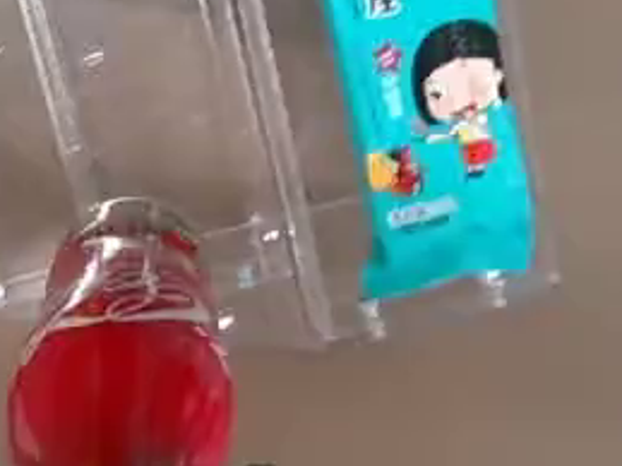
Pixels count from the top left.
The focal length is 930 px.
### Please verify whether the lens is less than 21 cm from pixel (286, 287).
no

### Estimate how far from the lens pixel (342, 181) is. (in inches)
~18.4 in

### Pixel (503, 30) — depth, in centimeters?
~47.0 cm

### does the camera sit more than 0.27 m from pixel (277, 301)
yes

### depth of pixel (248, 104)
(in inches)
~17.8 in

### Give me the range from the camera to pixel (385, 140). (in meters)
~0.274 m

